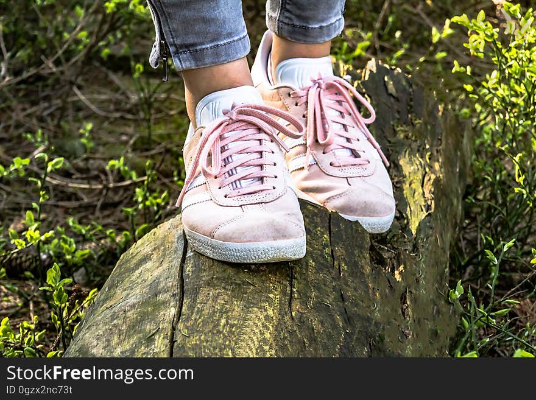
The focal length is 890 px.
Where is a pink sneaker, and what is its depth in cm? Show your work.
Location: (328, 139)
Edges: (268, 31), (381, 230)
Size in the image = √((381 − 268)² + (230 − 31)²) = 229 px
True size ≈ 21.3 cm
Depth = focal length × true size / size in the image = 890 × 21.3 / 229 = 82.8 cm
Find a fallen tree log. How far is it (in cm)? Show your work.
Location: (312, 286)
Edges: (72, 356), (461, 195)
Size in the image = √((461 − 72)² + (356 − 195)²) = 421 px
True size ≈ 34.1 cm
Depth = focal length × true size / size in the image = 890 × 34.1 / 421 = 72.1 cm
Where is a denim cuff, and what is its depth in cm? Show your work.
Location: (210, 53)
Edges: (173, 60), (250, 47)
Size in the image = √((250 − 173)² + (60 − 47)²) = 78 px
True size ≈ 6.6 cm
Depth = focal length × true size / size in the image = 890 × 6.6 / 78 = 75.3 cm
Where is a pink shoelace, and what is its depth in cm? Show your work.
Location: (250, 147)
Edges: (176, 200), (287, 112)
Size in the image = √((287 − 176)² + (200 − 112)²) = 142 px
True size ≈ 12.1 cm
Depth = focal length × true size / size in the image = 890 × 12.1 / 142 = 75.8 cm
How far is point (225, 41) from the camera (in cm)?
74.6
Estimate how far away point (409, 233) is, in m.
0.822
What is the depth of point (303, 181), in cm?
82.5
